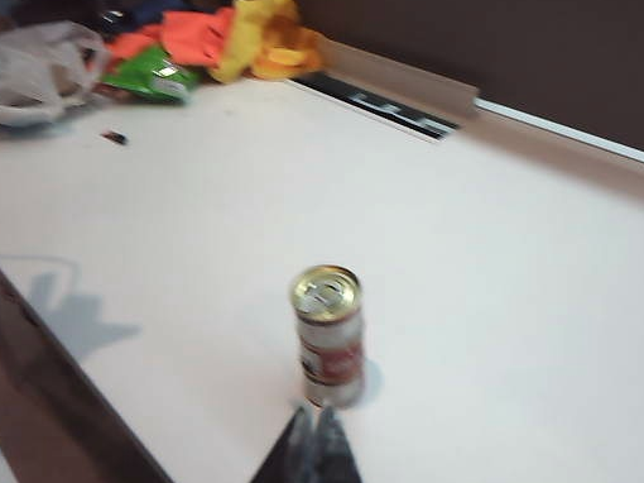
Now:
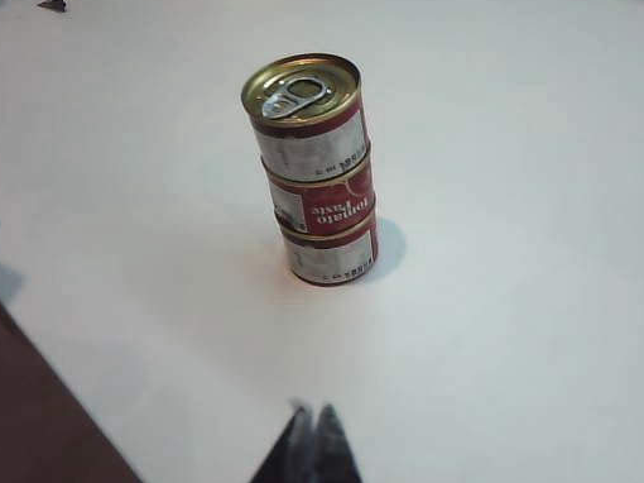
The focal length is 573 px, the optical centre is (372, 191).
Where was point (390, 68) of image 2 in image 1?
[378, 228]
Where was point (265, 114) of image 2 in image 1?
[303, 310]
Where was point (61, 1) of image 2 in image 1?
[121, 136]
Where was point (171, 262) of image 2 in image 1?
[223, 382]
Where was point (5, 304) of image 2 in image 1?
[113, 406]
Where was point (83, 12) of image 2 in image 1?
[138, 144]
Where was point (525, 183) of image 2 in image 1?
[464, 338]
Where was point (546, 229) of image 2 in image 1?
[473, 375]
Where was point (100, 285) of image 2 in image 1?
[176, 396]
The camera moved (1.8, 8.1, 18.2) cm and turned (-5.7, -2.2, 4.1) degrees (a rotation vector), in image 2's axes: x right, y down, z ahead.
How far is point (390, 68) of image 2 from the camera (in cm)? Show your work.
Same point in image 1: (378, 228)
Lens distortion: small
With the camera's turn undone = (378, 228) rotated by (5.7, 2.2, -4.1) degrees = (401, 170)
Parallax in y = 170 - 68 = 102 px
Pixels from centre = 170 - 191 = -21 px
Depth = (focal length · move down - pixels from centre · move ahead) / parallax = (573 · 8.1 - (-21) · 18.2) / 102 = (4641.3 - (-382.2)) / 102 = 5023.5 / 102 = 49.2 cm
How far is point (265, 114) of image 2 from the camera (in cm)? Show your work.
Same point in image 1: (303, 310)
Lens distortion: small
With the camera's turn undone = (303, 310) rotated by (5.7, 2.2, -4.1) degrees = (333, 255)
Parallax in y = 255 - 114 = 141 px
Pixels from centre = 255 - 191 = 64 px
Depth = (focal length · move down - pixels from centre · move ahead) / parallax = (573 · 8.1 - 64 · 18.2) / 141 = (4641.3 - 1164.8) / 141 = 3476.5 / 141 = 24.7 cm
